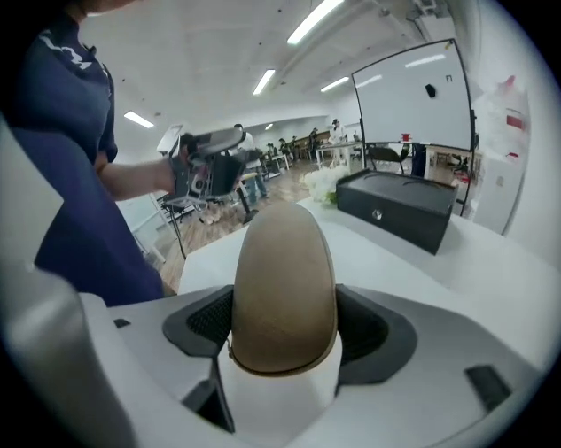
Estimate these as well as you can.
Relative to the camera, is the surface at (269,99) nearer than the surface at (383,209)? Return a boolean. false
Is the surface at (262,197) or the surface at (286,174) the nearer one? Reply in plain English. The surface at (262,197), it seems.
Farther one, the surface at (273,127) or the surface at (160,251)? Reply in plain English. I'd go with the surface at (273,127).
